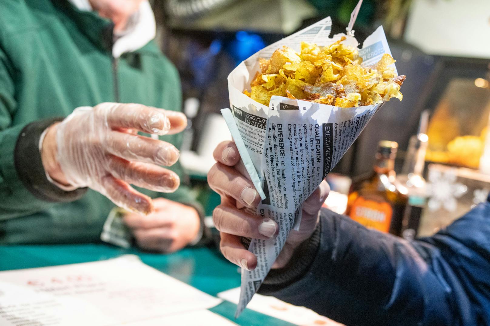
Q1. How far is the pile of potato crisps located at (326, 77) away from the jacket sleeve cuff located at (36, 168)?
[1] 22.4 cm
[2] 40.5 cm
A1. 2

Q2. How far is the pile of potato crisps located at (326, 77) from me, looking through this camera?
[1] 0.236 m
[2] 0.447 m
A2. 2

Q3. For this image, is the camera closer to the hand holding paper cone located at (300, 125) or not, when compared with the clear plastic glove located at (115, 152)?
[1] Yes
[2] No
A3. 1

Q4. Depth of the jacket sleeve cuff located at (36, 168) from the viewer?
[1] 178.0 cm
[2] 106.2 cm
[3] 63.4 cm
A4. 3

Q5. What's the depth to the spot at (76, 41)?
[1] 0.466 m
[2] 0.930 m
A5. 2

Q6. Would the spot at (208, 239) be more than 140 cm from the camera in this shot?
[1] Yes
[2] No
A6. 2

